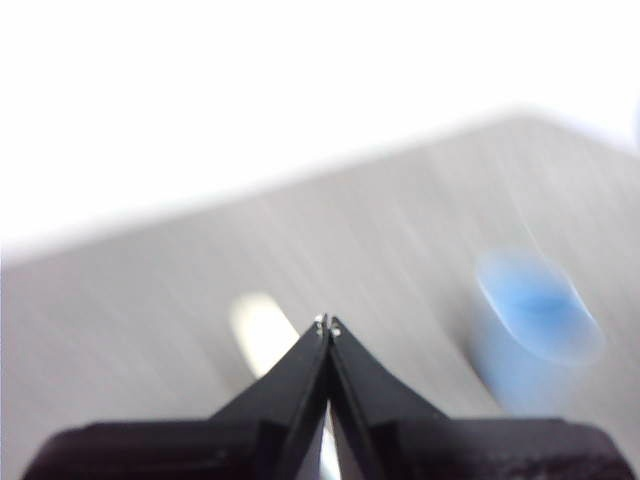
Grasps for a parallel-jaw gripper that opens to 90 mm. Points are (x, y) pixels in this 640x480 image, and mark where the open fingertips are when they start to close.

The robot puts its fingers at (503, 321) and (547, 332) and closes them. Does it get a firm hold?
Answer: No

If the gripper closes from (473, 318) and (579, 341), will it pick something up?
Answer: Yes

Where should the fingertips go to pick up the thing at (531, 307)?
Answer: [[474, 311], [577, 356]]

